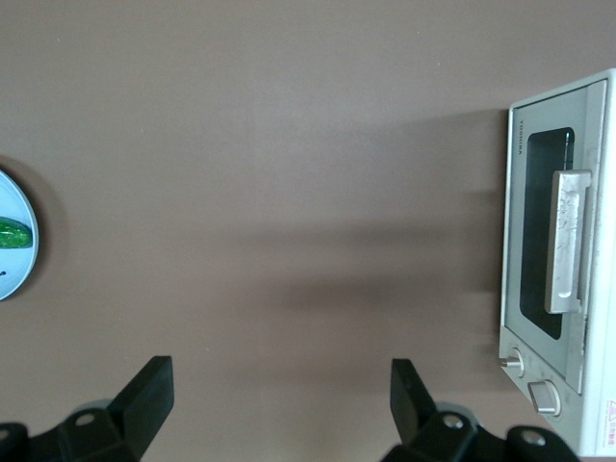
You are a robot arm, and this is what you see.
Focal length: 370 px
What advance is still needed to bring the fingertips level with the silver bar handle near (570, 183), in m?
~0.188 m.
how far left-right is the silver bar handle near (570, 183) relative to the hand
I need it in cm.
Right by 24.1 cm.
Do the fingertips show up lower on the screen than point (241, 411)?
No.
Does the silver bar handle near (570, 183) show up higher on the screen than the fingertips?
Yes.
